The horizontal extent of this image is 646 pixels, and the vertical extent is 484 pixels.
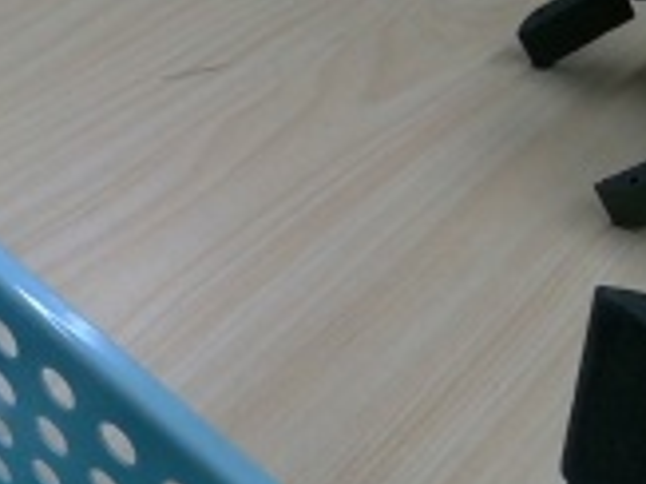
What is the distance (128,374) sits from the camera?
136mm

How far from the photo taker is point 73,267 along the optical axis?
0.837 feet

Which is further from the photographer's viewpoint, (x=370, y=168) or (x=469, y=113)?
(x=469, y=113)

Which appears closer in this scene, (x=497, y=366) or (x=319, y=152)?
(x=497, y=366)

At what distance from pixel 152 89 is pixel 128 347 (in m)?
0.122

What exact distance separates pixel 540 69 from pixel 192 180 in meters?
0.172

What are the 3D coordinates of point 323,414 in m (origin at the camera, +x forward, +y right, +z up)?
(0.244, -0.001, -0.048)

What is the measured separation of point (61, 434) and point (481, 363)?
15.0 centimetres

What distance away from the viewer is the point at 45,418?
156mm

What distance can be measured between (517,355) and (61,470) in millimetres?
158

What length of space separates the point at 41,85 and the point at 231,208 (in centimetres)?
9.0

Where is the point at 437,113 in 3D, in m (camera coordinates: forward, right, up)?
(0.356, 0.042, 0.050)

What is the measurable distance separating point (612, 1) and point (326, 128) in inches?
5.01

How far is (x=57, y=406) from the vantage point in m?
0.150

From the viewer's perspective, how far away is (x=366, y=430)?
24.3cm

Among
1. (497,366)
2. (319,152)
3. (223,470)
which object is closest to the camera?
(223,470)

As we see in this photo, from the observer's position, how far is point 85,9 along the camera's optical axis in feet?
1.154

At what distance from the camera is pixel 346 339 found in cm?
26.5

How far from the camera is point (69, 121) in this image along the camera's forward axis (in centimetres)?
30.2

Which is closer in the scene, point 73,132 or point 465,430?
point 465,430

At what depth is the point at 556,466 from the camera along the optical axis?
252mm

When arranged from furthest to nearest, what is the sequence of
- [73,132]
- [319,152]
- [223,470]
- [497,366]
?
[319,152] > [73,132] > [497,366] > [223,470]

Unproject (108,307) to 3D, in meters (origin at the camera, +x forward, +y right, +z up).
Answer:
(0.248, -0.063, -0.019)
